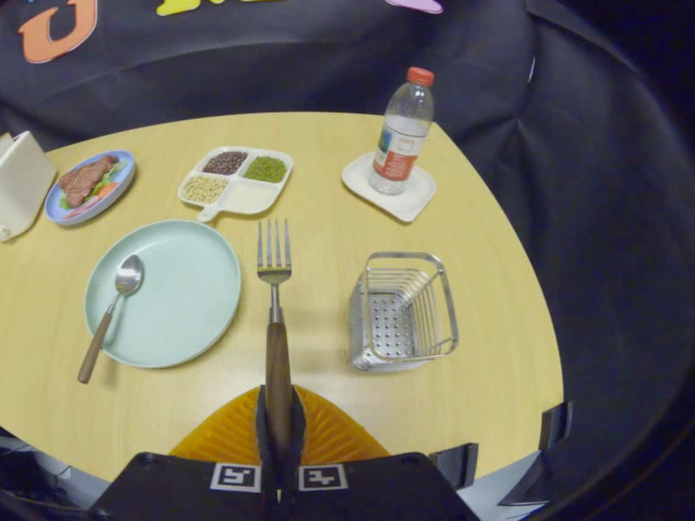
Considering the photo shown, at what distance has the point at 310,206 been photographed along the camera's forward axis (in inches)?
15.77

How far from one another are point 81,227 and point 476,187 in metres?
0.699

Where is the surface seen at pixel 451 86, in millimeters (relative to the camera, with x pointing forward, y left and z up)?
(635, -335, 559)

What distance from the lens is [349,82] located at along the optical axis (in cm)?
61.4

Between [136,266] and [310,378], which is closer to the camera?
[310,378]

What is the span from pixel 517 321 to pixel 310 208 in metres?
0.342

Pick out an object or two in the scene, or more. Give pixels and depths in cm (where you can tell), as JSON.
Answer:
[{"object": "white toaster", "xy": [8, 187]}, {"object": "fork", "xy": [274, 281]}, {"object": "pale green plate", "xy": [182, 329], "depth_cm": 26.5}, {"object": "white coaster", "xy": [407, 203], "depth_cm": 42.2}, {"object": "water bottle", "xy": [402, 132]}, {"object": "spoon", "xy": [111, 312], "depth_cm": 23.5}]

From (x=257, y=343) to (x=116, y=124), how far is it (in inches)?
31.61

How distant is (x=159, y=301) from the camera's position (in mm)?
278

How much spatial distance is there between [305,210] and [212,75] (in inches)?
20.85

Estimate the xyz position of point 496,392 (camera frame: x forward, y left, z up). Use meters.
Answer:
(0.275, -0.190, -0.174)

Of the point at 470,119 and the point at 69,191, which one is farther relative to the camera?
the point at 470,119

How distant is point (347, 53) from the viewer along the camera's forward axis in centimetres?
53.7

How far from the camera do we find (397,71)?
0.597m

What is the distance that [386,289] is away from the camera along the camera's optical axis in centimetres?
31.8

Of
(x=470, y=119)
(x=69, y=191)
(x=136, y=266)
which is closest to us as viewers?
(x=136, y=266)

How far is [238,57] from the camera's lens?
486 mm

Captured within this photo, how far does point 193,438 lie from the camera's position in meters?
0.072
